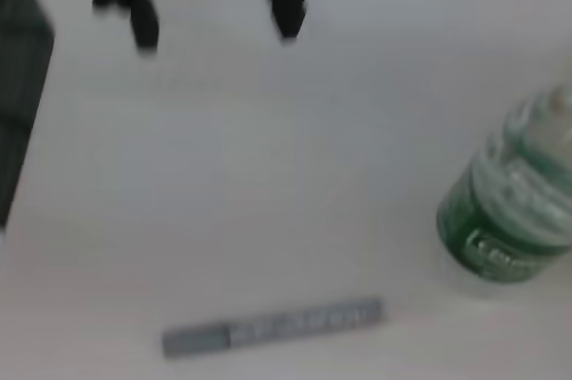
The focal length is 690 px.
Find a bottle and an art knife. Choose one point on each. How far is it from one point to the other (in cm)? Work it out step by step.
Bottle: pixel (520, 204), depth ≈ 28.8 cm
Art knife: pixel (271, 328), depth ≈ 35.2 cm
Difference across the image ≈ 12.0 cm
Depth difference = 35.2 - 28.8 = 6.4 cm
Straight-line distance = √(difference across the image² + depth difference²) = √(12.0² + 6.4²) = 13.6 cm
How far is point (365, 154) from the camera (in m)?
0.407
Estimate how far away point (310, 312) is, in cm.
35.6
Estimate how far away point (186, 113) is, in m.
0.416
